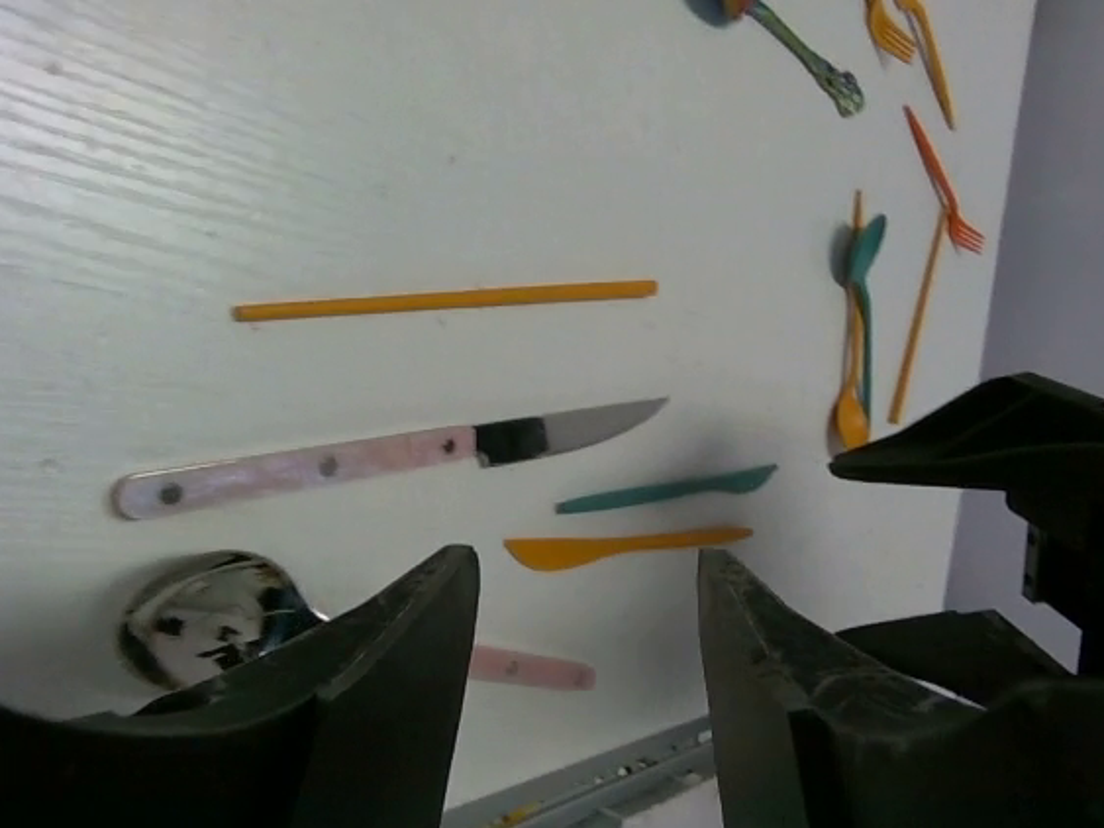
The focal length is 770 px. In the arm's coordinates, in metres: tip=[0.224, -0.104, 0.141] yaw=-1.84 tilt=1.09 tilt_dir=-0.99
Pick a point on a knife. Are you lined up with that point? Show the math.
Knife: pixel (146, 495)
Going straight down, the gripper lands at: (261, 492)
Gap right in the image ≈ -0.032 m
Gap up in the image ≈ 0.005 m
Image right, in the arm's axes = (cos(yaw), sin(yaw)) = (cos(-1.84), sin(-1.84)) = (-0.266, -0.964)
Image up, in the arm's axes = (-sin(yaw), cos(yaw)) = (0.964, -0.266)
Move = gap right · image right + gap up · image up = -0.032 · (-0.266, -0.964) + 0.005 · (0.964, -0.266) = (0.013, 0.030) m
Target = tip + move = (0.224, -0.104) + (0.013, 0.030) = (0.237, -0.074) m
Distance to move = √(0.013² + 0.030²) = 0.033 m
Lined up (within 0.02 m)? 0.033 ≥ 0.02, so no
